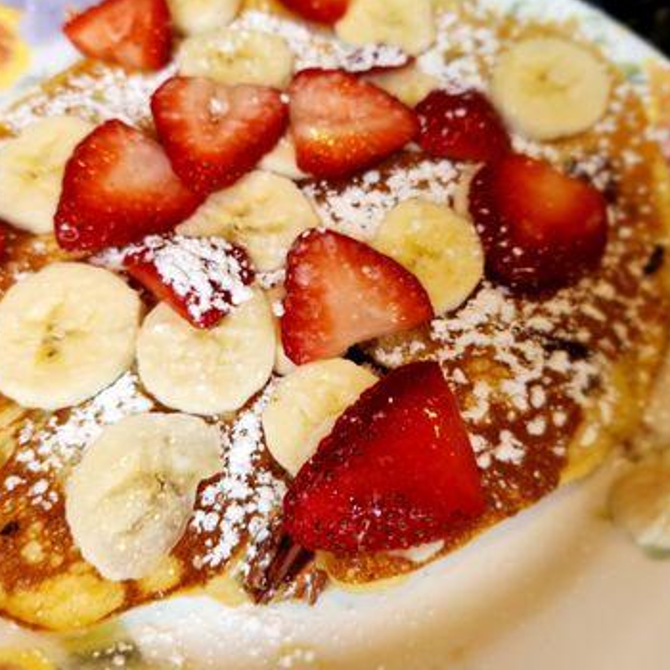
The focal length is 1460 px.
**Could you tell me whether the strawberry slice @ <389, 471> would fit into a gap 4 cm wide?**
Yes

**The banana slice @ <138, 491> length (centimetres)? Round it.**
About 3 cm

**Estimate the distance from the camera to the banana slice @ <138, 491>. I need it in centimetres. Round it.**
About 27 cm

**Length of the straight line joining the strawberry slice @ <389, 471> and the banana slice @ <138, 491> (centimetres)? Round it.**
About 5 cm

